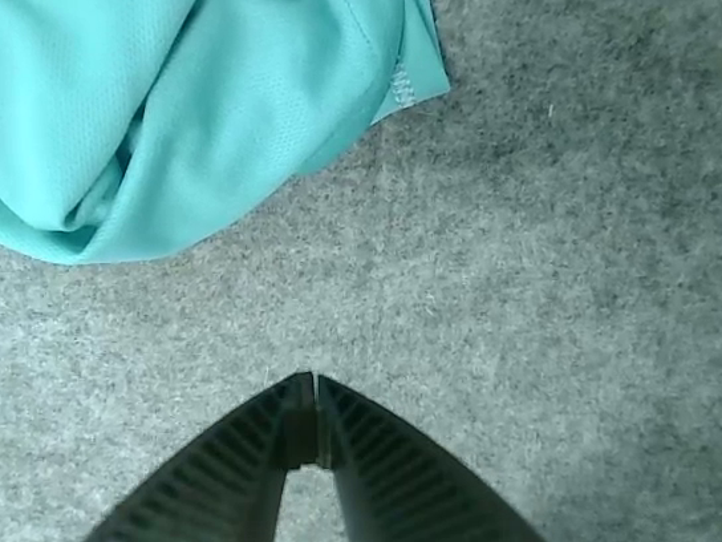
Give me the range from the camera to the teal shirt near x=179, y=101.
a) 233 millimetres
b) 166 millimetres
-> b
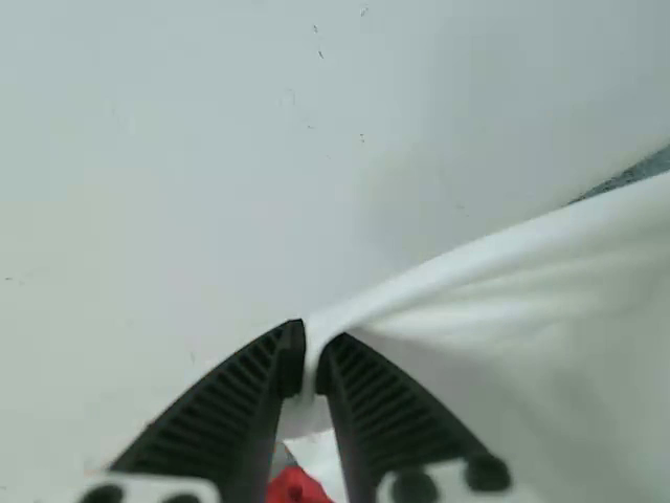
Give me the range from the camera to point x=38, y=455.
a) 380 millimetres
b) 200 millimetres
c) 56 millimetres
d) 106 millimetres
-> a
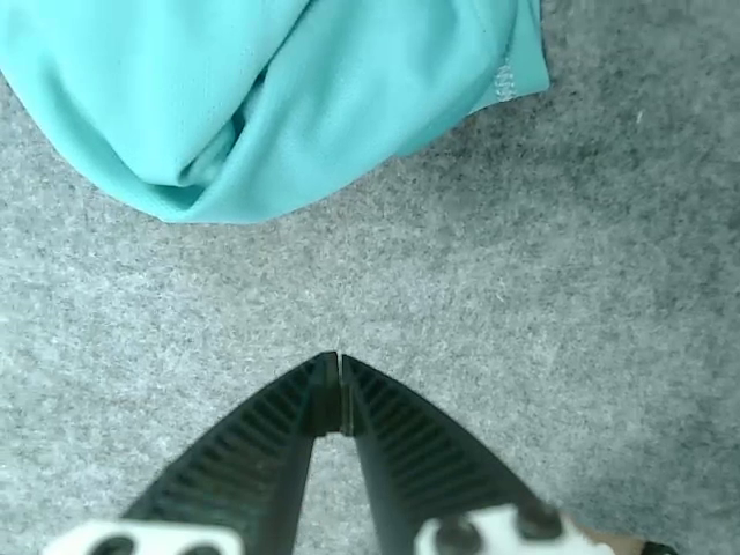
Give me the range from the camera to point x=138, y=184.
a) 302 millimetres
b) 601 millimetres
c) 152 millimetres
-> c
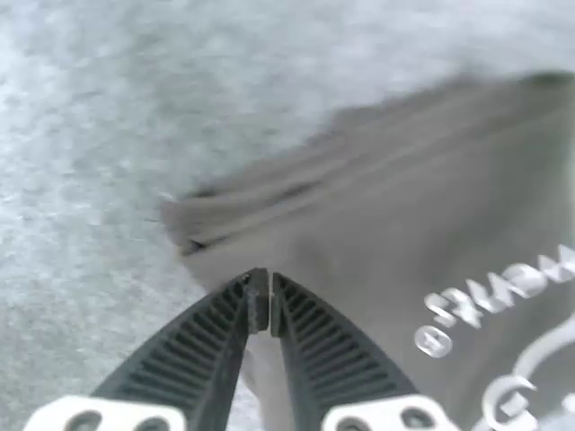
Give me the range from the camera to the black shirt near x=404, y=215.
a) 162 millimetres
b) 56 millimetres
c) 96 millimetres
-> a
